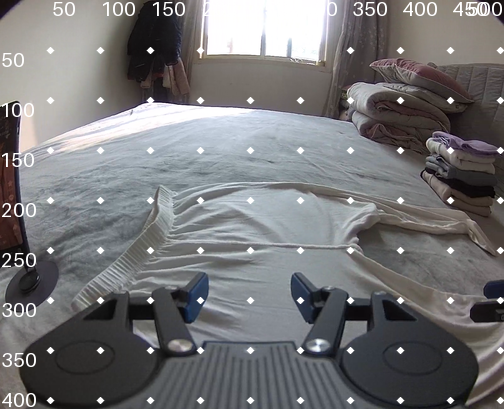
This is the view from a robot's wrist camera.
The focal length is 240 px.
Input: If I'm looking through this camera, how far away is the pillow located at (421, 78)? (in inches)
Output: 28.9 in
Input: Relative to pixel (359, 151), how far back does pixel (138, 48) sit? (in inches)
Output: 40.4 in
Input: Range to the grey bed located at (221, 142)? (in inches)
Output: 25.6 in
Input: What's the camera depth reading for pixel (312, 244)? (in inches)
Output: 10.8 in
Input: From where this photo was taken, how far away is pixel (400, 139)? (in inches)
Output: 35.9 in
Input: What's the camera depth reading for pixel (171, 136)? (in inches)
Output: 26.9 in
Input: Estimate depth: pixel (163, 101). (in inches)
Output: 91.5 in
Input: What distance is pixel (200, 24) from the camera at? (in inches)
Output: 76.0 in
